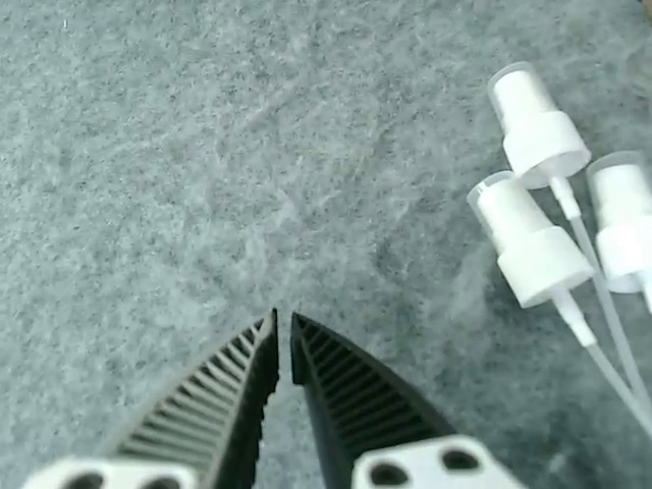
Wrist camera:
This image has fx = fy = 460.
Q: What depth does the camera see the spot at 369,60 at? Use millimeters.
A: about 193 mm
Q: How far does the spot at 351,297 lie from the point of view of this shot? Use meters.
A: about 0.159 m
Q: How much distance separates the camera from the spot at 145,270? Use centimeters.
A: about 18.2 cm
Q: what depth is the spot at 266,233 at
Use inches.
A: about 6.9 in
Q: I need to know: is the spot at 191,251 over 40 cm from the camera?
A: no
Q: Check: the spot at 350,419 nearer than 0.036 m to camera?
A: no
